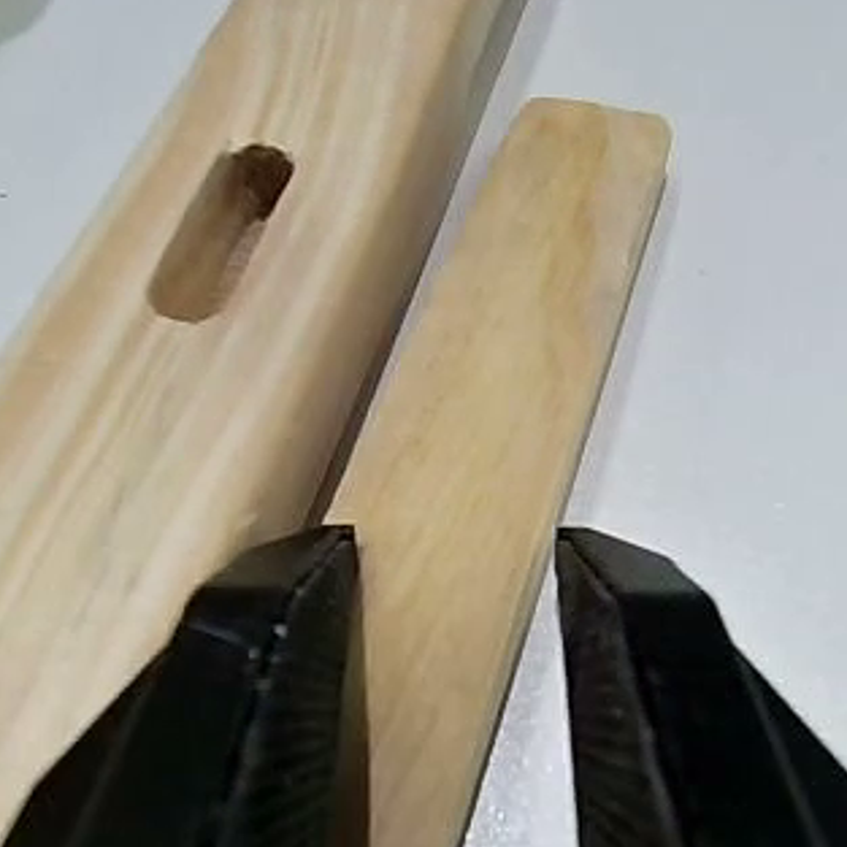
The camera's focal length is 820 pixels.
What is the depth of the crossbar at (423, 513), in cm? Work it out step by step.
Actual size ≈ 2.8 cm
Opposite edges: (339, 487), (549, 552)
Size in the image = √((549 − 339)² + (552 − 487)²) = 220 px
Depth = focal length × actual size / size in the image = 820 × 2.8 / 220 = 10.4 cm
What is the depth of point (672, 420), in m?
0.11
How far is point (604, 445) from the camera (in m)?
0.11
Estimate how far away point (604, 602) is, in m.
0.08
